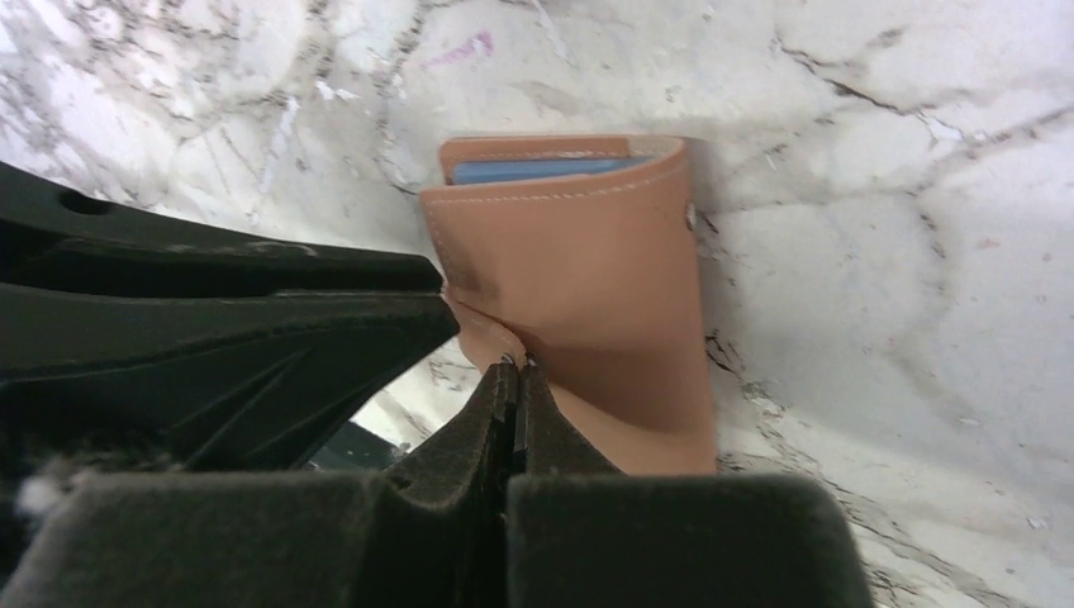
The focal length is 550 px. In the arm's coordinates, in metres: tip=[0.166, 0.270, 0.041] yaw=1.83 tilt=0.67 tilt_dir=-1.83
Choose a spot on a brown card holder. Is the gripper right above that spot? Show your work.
Brown card holder: at (565, 250)
Where the gripper would land: (575, 328)
Error right in the picture: about 0.011 m
Error up in the picture: about 0.039 m
Picture right, in the arm's axes = (cos(yaw), sin(yaw)) = (cos(1.83), sin(1.83)) = (-0.256, 0.967)
Picture up, in the arm's axes = (-sin(yaw), cos(yaw)) = (-0.967, -0.256)
Move = error right * picture right + error up * picture up = 0.011 * (-0.256, 0.967) + 0.039 * (-0.967, -0.256) = (-0.041, 0.001) m
Target = tip + move = (0.166, 0.270) + (-0.041, 0.001) = (0.125, 0.271) m
Length of the move = sqrt((-0.041)^2 + 0.001^2) = 0.041 m
Lined up (within 0.02 m)? 0.041 >= 0.02, so no
